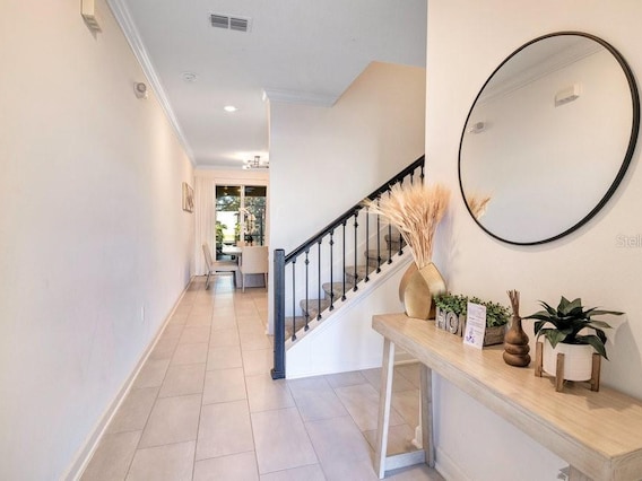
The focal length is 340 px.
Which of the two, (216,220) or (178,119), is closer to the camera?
(178,119)

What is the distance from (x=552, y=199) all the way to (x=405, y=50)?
82.6 inches

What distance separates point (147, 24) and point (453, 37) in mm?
2084

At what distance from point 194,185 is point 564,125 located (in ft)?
26.0

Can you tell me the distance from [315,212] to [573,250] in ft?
9.69

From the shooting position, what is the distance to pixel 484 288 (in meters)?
1.48

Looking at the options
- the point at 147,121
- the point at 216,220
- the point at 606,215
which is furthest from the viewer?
the point at 216,220

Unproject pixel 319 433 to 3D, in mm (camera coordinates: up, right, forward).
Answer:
(-1160, -9, 2031)

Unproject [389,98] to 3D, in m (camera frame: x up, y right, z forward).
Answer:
(1.73, 0.84, 4.12)

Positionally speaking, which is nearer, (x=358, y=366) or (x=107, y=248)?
(x=107, y=248)

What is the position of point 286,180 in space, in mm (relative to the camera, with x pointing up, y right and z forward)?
(678, -385, 3792)

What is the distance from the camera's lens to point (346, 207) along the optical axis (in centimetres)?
401

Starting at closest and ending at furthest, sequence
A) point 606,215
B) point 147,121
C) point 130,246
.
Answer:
point 606,215
point 130,246
point 147,121

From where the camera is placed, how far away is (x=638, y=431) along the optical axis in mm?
782

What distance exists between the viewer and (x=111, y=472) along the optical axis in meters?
1.70

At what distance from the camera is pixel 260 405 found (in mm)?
2341

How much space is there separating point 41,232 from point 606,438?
192 cm

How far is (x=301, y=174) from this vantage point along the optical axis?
3842 millimetres

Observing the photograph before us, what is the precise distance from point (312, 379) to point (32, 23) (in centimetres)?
267

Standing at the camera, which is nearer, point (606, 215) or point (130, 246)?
point (606, 215)

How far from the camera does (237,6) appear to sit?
218 cm

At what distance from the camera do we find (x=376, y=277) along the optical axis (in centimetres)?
298

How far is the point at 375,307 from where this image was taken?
299 cm
